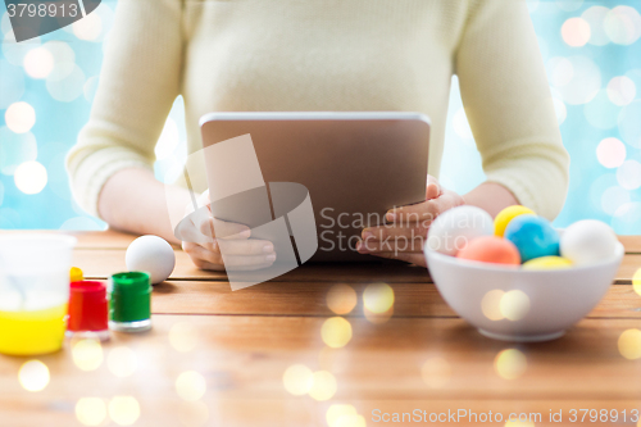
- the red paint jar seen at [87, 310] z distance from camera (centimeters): 57.0
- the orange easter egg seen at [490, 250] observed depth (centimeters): 54.3
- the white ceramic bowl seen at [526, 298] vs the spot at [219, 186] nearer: white ceramic bowl seen at [526, 298]
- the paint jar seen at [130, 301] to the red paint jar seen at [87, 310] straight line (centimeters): 3.4
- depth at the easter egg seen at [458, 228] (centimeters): 58.9
